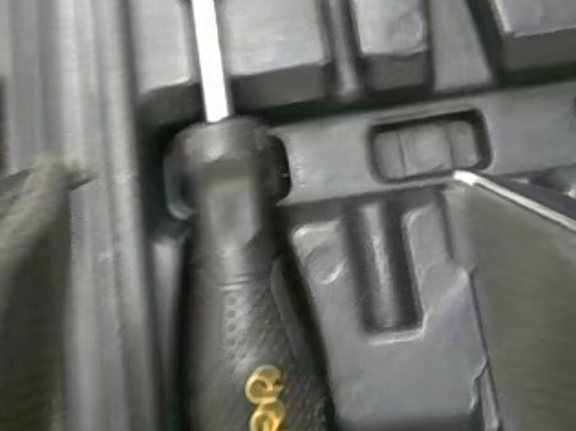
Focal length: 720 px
| the point at <339, 413> distance to camera | 13.8 centimetres. |
| depth at the point at <46, 22> | 14.4 centimetres. |
| depth at the point at <335, 316> | 14.0 centimetres. |
| measured depth of the point at <298, 170> | 15.6 centimetres. |
| depth of the point at <494, 112> | 15.5 centimetres. |
| depth to the point at <564, 168> | 14.5 centimetres. |
